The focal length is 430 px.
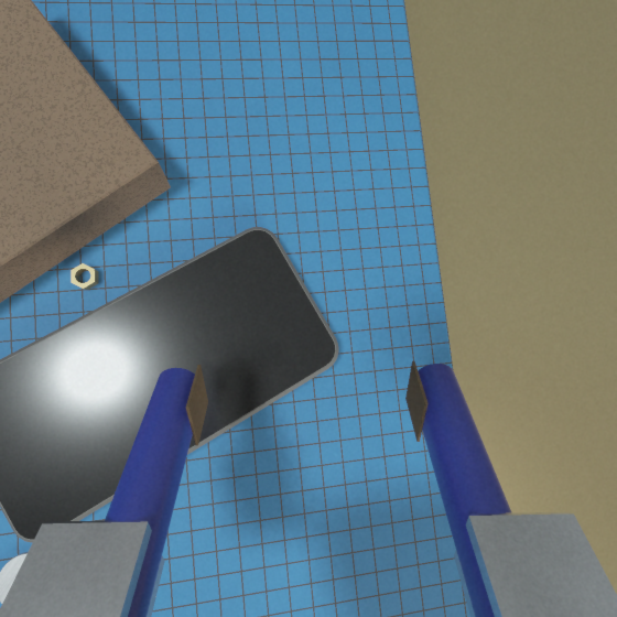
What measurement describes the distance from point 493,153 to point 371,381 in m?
1.235

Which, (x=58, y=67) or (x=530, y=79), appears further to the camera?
(x=530, y=79)

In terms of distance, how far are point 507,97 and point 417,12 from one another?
0.359 m

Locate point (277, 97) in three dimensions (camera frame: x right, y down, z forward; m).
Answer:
(-0.016, -0.104, 0.213)

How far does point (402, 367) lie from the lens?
0.206m

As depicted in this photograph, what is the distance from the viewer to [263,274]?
0.637 feet

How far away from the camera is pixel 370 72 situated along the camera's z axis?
22.1 centimetres

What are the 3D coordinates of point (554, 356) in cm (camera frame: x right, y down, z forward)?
(67.7, 13.2, 118.4)

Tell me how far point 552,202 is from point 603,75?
45.1 centimetres

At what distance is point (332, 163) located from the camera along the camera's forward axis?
0.698 ft

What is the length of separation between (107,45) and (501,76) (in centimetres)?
136.3

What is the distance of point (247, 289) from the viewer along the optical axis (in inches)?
7.58

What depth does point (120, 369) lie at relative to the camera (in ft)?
0.597

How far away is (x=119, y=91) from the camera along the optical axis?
0.203m

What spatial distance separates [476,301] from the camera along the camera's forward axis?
3.847 ft

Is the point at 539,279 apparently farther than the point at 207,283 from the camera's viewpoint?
Yes

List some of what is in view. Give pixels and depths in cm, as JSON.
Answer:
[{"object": "nut", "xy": [77, 273], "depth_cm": 18.9}, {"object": "phone", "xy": [120, 358], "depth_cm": 18.2}]

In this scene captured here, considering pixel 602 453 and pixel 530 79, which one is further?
pixel 530 79
